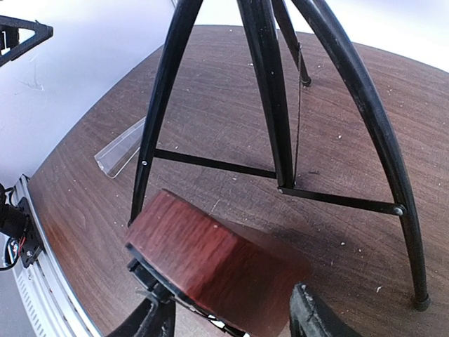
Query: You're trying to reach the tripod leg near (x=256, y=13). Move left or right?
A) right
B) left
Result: A
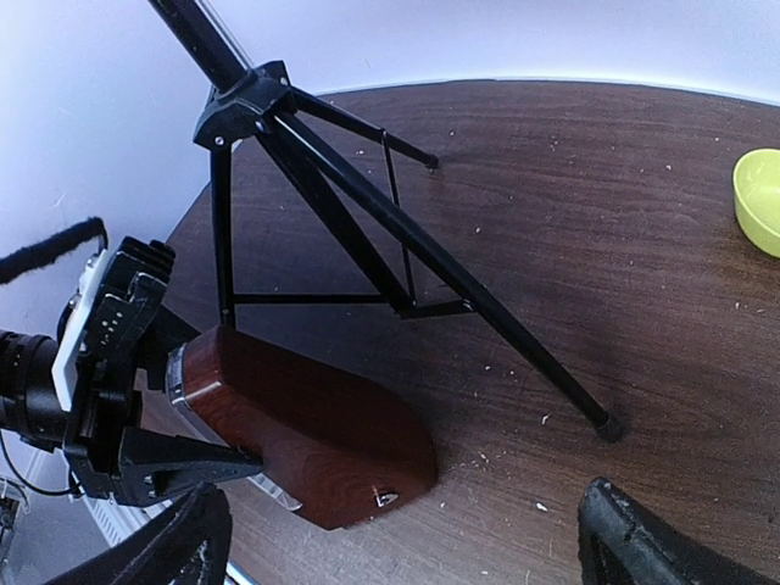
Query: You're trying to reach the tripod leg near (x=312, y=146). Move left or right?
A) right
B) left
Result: B
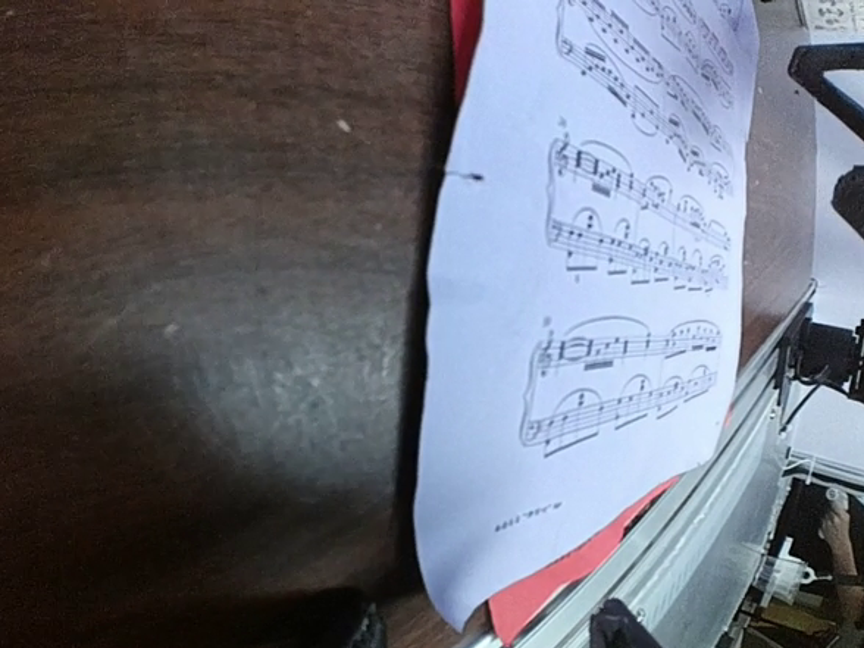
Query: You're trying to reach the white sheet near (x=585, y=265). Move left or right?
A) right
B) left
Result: A
